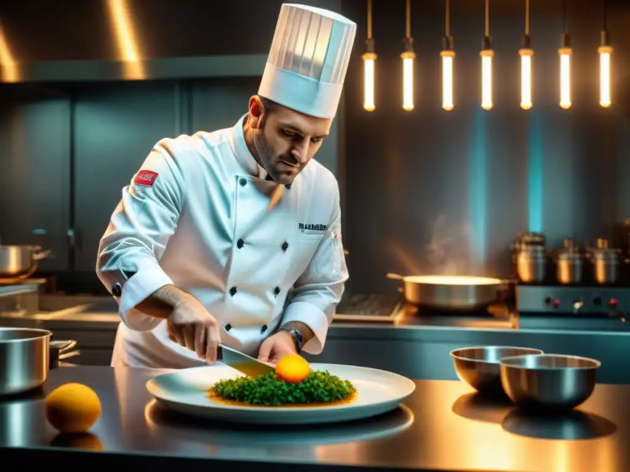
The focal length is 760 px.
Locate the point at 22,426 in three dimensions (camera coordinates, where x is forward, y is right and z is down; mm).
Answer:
(1226, -475, 309)

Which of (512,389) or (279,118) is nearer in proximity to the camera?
(512,389)

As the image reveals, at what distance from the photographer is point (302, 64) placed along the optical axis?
1.84 metres

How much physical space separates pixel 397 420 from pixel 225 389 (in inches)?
11.9

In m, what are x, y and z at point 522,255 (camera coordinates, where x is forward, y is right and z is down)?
(3.31, 0.91, 0.09)

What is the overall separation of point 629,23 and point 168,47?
2.15 meters

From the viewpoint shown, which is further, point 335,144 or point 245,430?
point 335,144

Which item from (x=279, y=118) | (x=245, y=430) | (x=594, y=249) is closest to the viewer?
(x=245, y=430)

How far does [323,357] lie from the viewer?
307 centimetres

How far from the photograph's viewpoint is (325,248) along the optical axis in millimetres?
2145

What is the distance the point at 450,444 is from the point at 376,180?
2730mm

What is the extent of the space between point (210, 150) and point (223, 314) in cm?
44

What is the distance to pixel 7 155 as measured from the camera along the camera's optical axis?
12.6 feet

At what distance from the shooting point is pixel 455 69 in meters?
3.72

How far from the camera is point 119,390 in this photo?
1482mm

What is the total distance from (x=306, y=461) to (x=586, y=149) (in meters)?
2.96

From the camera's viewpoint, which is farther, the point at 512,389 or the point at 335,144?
the point at 335,144

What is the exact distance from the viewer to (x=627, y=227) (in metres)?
3.50

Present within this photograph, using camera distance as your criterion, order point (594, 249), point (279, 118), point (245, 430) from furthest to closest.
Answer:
point (594, 249) > point (279, 118) > point (245, 430)

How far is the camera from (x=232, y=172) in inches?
78.9

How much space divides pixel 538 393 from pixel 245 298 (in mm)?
921

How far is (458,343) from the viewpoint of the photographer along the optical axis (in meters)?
2.98

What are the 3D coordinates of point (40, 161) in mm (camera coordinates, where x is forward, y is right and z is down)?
(3773, -1373, -371)
